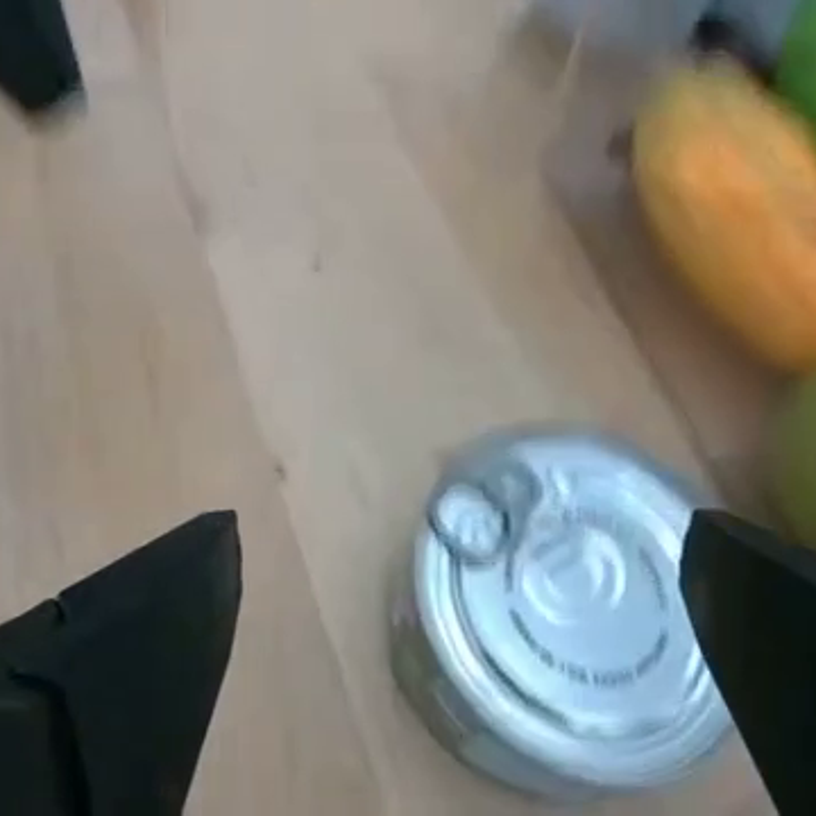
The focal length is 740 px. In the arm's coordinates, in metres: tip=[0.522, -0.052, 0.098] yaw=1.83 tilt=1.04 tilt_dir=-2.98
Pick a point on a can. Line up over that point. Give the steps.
Can: pixel (579, 610)
Going straight down, the gripper lands at: (361, 717)
Gap right in the picture ≈ 0.048 m
Gap up in the picture ≈ 0.019 m
Picture right, in the arm's axes = (cos(yaw), sin(yaw)) = (cos(1.83), sin(1.83)) = (-0.256, 0.967)
Picture up, in the arm's axes = (-sin(yaw), cos(yaw)) = (-0.967, -0.256)
Move = gap right × picture right + gap up × picture up = 0.048 × (-0.256, 0.967) + 0.019 × (-0.967, -0.256) = (-0.031, 0.042) m
New position = tip + move = (0.522, -0.052) + (-0.031, 0.042) = (0.491, -0.010) m
Length of the move = √((-0.031)² + 0.042²) = 0.052 m
Already lined up (within 0.02 m)? 0.052 ≥ 0.02, so no
